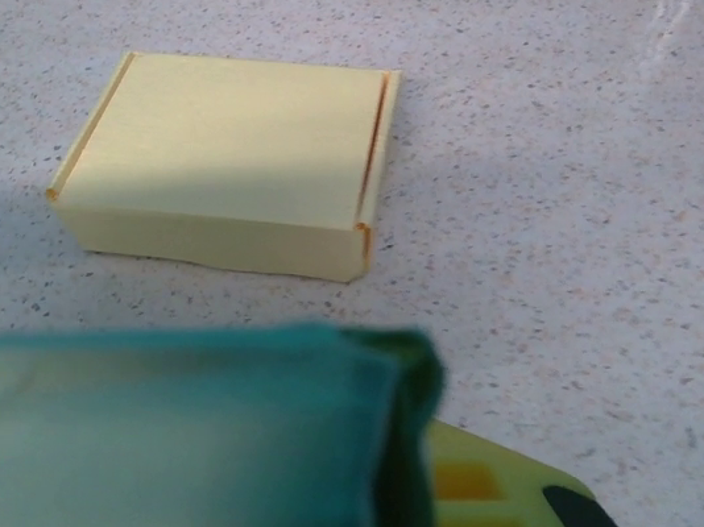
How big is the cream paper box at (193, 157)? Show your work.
Real size ~ 15.0 cm
Endpoints: (74, 144), (381, 178)
Size in the image = sqrt((381 - 74)**2 + (178 - 144)**2) = 309 px
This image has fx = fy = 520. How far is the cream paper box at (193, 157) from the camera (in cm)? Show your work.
Depth = focal length * real size / size in the image = 520 * 15.0 / 309 = 25.2 cm
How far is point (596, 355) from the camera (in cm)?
22.8
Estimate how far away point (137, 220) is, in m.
0.234
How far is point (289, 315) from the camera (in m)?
0.244
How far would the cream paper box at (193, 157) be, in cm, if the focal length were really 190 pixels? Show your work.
Depth = focal length * real size / size in the image = 190 * 15.0 / 309 = 9.2 cm
